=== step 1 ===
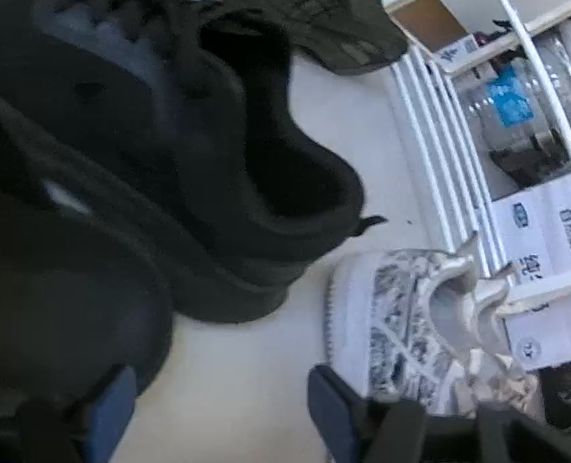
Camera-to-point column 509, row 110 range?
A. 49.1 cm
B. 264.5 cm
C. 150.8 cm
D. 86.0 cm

D

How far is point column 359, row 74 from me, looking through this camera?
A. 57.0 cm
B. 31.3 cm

A

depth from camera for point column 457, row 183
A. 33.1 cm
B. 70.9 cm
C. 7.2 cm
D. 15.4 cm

B

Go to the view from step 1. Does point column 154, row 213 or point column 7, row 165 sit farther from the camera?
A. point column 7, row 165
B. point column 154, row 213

B

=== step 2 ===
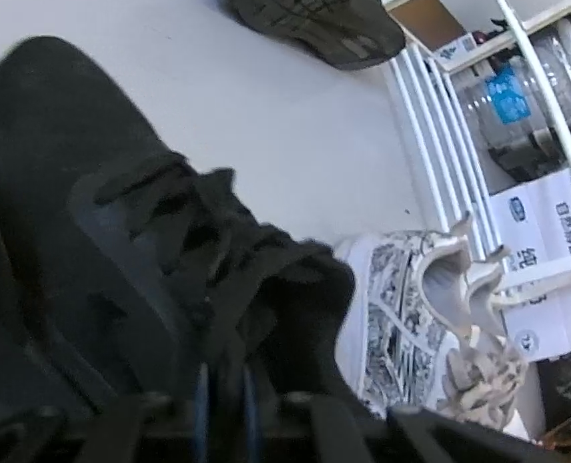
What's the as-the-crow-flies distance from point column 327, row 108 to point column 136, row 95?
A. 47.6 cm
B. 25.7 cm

B

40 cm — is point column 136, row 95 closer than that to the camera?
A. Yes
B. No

A

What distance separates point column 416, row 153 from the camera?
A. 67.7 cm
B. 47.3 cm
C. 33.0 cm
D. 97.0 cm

A

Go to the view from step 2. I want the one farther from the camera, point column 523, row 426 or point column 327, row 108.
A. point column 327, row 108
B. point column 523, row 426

B

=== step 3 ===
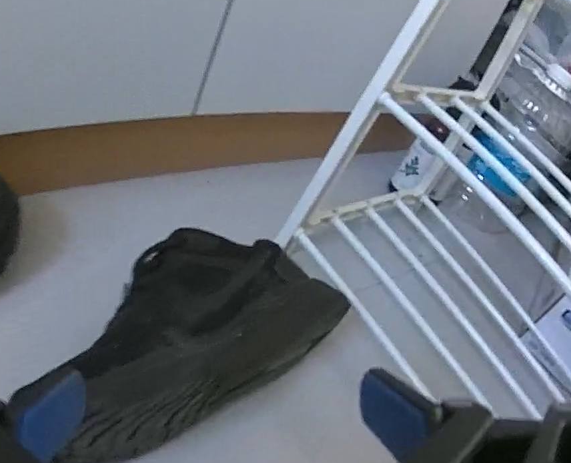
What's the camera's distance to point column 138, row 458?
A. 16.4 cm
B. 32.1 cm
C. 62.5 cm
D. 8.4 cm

B

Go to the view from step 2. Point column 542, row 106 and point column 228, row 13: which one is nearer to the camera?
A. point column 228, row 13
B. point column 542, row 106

A

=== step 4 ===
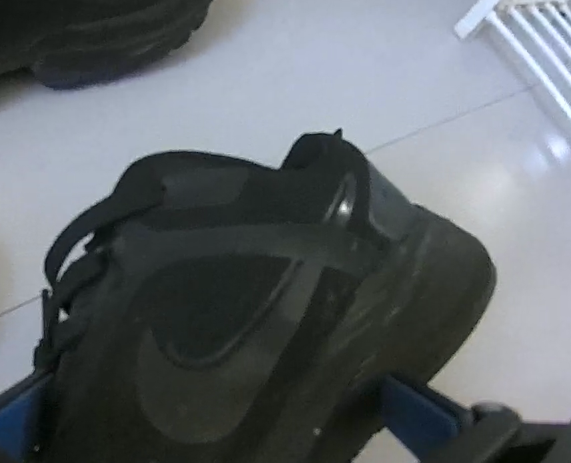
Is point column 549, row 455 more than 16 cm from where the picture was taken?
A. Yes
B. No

B

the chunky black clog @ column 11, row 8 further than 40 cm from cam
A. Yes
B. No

B

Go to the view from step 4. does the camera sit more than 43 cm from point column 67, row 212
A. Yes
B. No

B

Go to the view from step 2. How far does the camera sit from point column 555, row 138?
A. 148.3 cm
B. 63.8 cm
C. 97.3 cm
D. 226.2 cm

C

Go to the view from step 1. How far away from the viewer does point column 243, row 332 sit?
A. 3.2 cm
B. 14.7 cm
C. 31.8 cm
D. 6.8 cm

C

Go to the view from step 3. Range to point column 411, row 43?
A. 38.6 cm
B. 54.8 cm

A

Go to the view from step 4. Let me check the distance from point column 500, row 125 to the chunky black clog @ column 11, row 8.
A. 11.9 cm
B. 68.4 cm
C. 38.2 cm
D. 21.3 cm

C

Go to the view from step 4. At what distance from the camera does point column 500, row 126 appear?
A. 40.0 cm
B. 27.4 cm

A

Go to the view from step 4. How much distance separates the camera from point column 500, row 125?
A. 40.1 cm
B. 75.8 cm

A

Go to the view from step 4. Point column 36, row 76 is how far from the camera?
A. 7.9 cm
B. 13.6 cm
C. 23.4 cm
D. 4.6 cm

C

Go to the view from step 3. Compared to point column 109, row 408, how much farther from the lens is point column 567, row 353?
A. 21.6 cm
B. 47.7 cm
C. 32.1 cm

C

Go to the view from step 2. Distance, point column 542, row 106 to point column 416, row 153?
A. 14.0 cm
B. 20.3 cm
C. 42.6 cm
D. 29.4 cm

C

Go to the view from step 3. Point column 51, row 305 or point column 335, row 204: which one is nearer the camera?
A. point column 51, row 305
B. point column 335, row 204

A

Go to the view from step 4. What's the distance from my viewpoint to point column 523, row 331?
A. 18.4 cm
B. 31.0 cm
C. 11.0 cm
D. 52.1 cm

B

